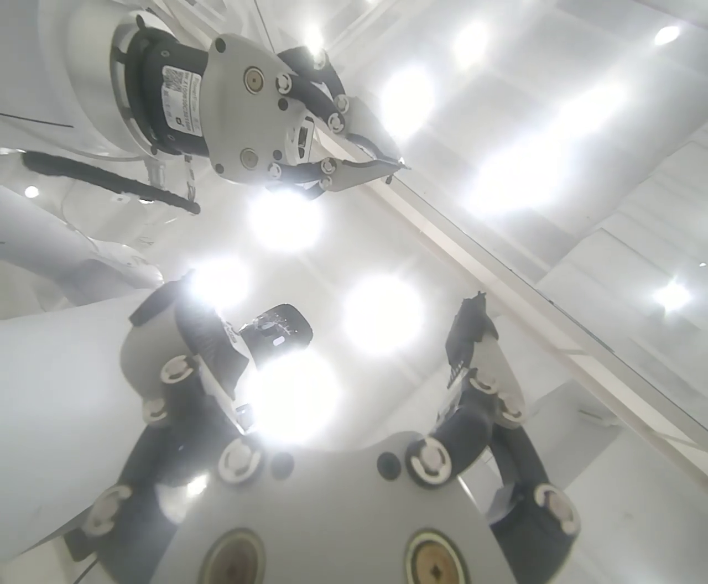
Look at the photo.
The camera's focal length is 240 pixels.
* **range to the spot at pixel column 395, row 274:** 343.4 cm.
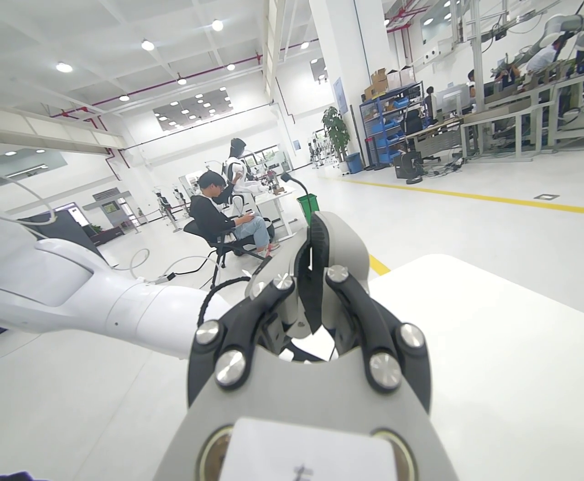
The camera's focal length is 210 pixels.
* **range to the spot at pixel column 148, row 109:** 603.1 cm.
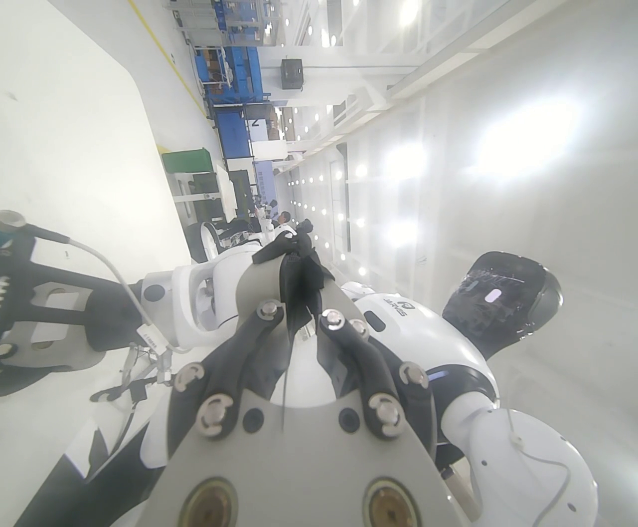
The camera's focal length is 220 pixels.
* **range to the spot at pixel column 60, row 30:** 29.3 cm.
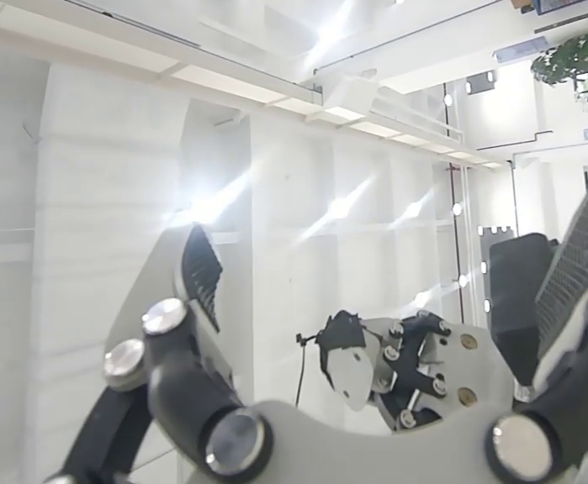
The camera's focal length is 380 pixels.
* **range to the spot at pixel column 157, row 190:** 535.4 cm.
